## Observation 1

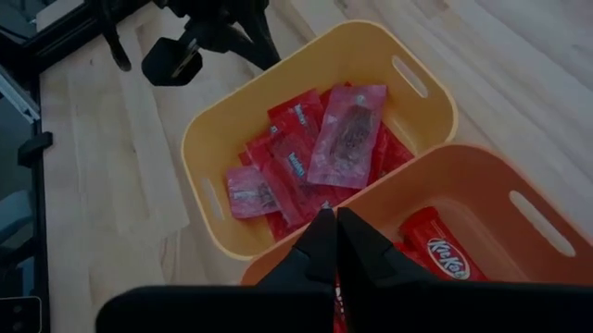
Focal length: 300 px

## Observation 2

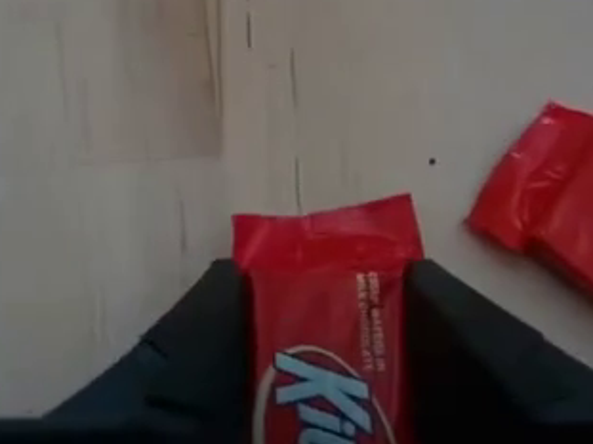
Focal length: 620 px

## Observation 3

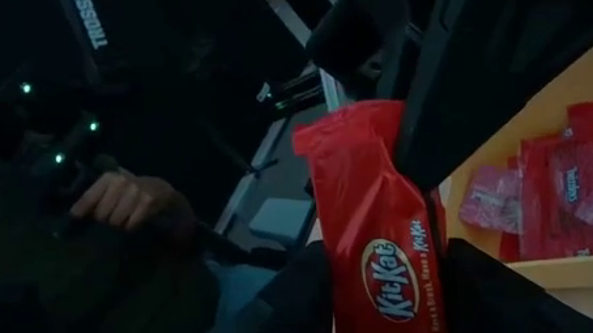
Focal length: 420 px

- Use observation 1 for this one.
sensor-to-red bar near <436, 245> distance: 237 millimetres
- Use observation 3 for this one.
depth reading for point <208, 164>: 2698 millimetres
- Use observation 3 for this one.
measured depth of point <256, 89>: 760 millimetres
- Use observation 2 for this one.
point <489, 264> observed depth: 109 millimetres
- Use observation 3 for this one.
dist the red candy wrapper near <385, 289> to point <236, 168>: 2767 millimetres
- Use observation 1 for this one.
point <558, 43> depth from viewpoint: 284 millimetres
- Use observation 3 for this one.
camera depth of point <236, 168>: 2829 millimetres
